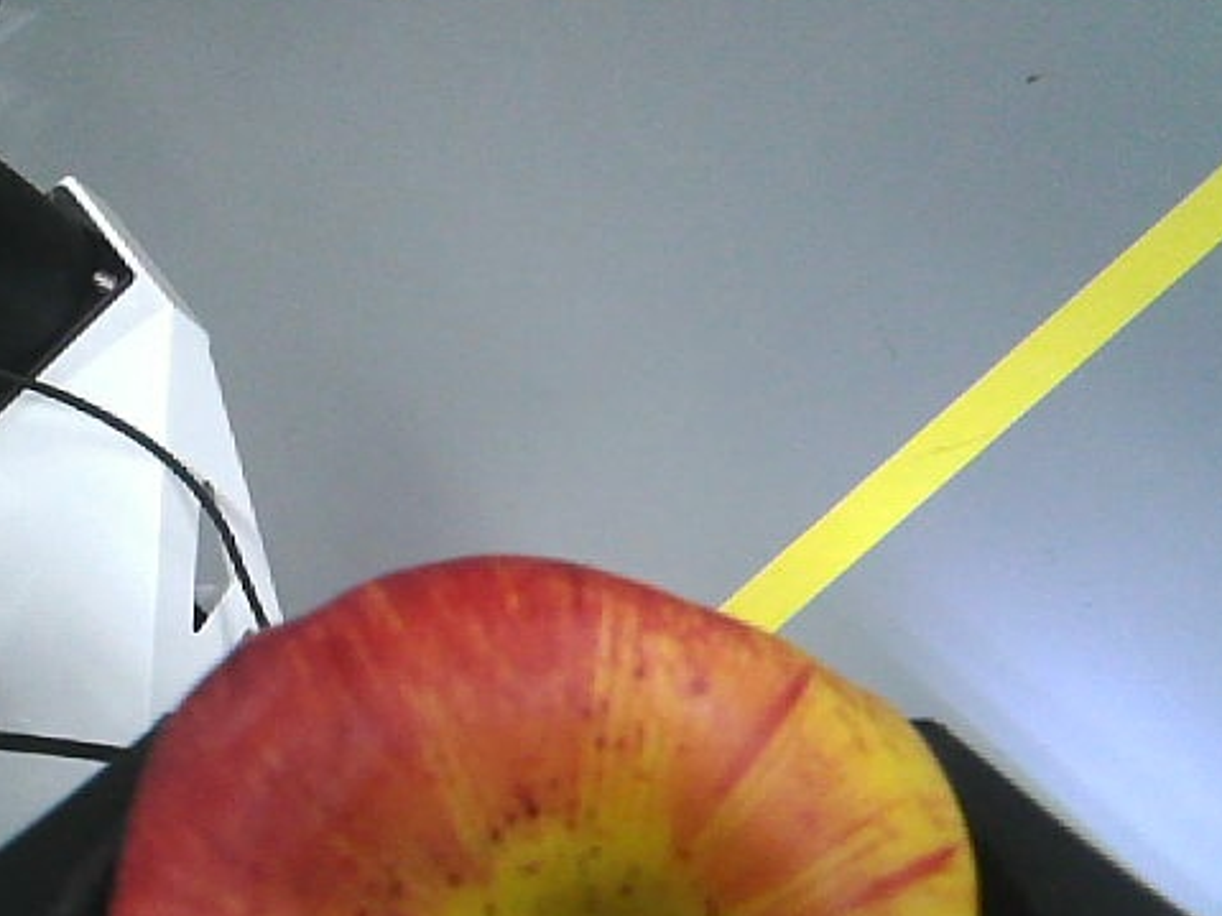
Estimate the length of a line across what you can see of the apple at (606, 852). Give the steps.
Physical size ≈ 5.9 cm
Edges: (123, 852), (970, 852)
Size in the image = 970 − 123 = 847 px
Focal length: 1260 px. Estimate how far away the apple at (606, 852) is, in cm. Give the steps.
Depth = focal length × physical size / size in the image = 1260 × 5.9 / 847 = 8.8 cm
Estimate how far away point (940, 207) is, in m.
1.27
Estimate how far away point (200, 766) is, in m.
0.09
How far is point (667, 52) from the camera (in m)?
1.52
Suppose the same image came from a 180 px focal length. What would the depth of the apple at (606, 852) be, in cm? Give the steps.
Depth = focal length × physical size / size in the image = 180 × 5.9 / 847 = 1.3 cm
